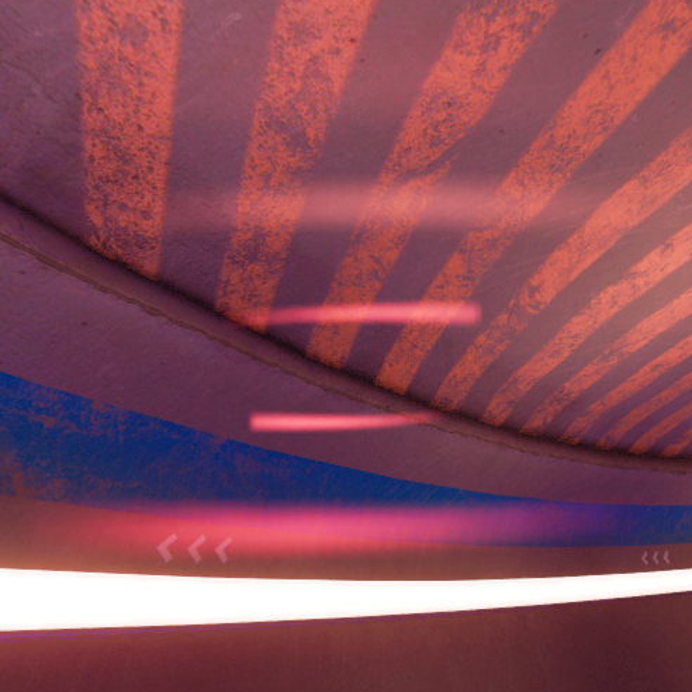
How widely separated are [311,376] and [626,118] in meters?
5.55

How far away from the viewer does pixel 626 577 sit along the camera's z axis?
50.7 feet

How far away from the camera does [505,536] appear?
12.7 meters

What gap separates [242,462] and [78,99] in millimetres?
5662

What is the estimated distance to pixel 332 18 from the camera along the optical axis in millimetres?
4493

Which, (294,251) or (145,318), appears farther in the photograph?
(294,251)

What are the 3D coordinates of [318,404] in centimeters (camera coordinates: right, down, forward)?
(-49, 107, 800)

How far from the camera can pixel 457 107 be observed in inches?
208

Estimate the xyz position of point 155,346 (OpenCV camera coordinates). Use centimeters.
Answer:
(-260, 3, 616)

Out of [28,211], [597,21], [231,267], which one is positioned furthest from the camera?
[231,267]

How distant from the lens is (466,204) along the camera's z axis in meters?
6.36

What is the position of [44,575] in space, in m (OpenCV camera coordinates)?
(-4.38, 3.35, 6.34)

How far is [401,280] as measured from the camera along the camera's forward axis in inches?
287

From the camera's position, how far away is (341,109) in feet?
16.9

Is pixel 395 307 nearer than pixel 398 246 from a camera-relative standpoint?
No

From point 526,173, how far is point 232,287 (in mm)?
4298

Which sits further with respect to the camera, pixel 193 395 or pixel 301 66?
pixel 193 395

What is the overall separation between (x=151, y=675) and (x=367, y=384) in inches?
230

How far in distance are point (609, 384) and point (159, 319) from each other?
10.4 m

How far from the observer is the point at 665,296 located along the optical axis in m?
8.52

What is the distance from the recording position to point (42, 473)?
19.9 feet

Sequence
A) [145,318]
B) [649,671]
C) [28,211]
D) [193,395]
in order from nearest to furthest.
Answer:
[28,211], [145,318], [193,395], [649,671]

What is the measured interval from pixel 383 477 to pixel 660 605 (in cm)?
1269
